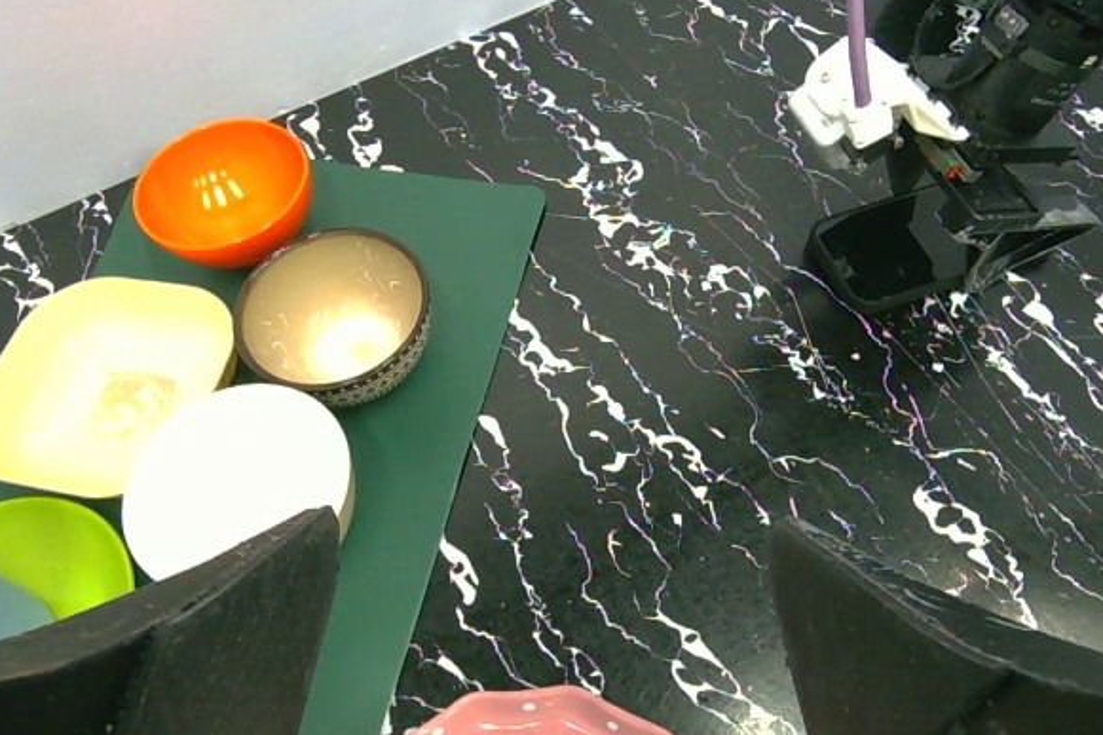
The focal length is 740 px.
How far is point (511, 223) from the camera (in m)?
0.52
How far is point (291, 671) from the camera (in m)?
0.12
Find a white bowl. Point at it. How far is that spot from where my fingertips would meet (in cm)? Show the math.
Where the fingertips would meet: at (553, 536), depth ≈ 14.9 cm
White bowl: at (249, 456), depth ≈ 39.9 cm
Ahead = object depth - fingertip depth = 39.9 - 14.9 = 25.0 cm
Right of the fingertips ≈ -16.8 cm
Down from the fingertips ≈ -1.0 cm
Total distance = sqrt(ahead^2 + right^2 + down^2) = sqrt(25.0^2 + (-16.8)^2 + (-1.0)^2) = 30.1 cm
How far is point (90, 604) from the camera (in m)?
0.41
